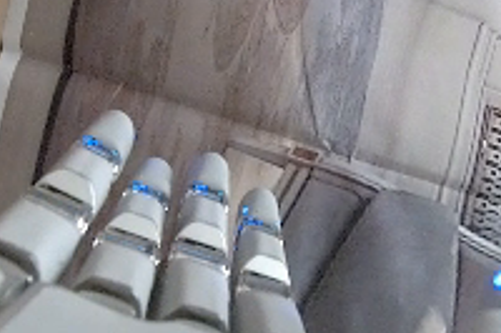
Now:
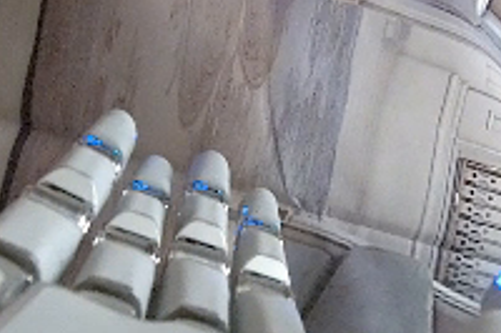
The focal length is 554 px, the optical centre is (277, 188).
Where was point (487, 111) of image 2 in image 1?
out of view
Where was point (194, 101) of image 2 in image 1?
[229, 44]
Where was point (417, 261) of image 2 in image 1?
[443, 206]
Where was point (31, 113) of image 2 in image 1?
[73, 56]
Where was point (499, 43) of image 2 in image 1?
out of view
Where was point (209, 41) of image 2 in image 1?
out of view
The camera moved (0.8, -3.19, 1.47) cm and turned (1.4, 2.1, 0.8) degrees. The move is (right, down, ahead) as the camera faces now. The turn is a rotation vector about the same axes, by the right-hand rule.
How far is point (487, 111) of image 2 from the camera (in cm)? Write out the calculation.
Match in image 1: out of view, so can't triangulate
Estimated depth ≈ 47.7 cm
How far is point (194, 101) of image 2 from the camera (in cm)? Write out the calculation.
Match in image 1: (229, 44)
Lens distortion: small, but non-square pixels can throw off triangulation
Estimated depth ≈ 42.3 cm
